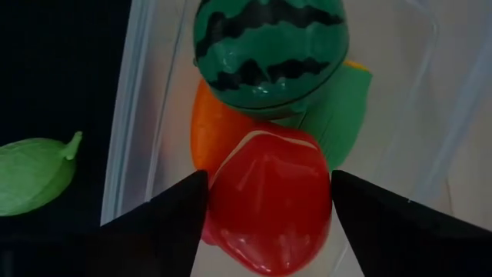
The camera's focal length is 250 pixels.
**Question:** Which way does the red fruit seen at (270,202) slide in the picture if it's pulled away from the pale green bumpy fruit seen at (36,158), right or left?
**Answer:** Right

**Question:** Would the red fruit seen at (270,202) take up more of the picture if it were relocated to the pale green bumpy fruit seen at (36,158)'s position?
**Answer:** No

**Question:** With x growing to the right, is centre_x minus the pale green bumpy fruit seen at (36,158)'s x less than zero?
**Answer:** No

**Question:** If this photo were rotated 180 degrees, which would then sit nearer the bottom edge, the red fruit seen at (270,202) or the pale green bumpy fruit seen at (36,158)?
**Answer:** The pale green bumpy fruit

**Question:** Judging sizes from this photo as if everything were the same distance away, would you overestimate or underestimate the size of the pale green bumpy fruit seen at (36,158) relative to the red fruit seen at (270,202)?
**Answer:** Underestimate

